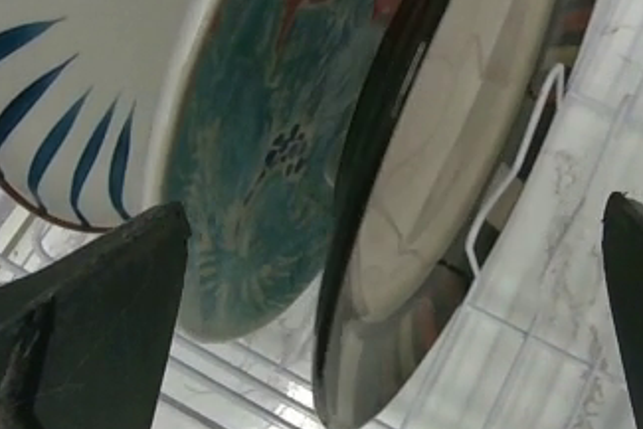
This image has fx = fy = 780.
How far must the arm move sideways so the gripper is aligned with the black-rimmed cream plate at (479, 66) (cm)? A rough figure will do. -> 3 to the right
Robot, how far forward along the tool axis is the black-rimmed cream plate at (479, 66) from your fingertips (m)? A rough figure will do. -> 0.11
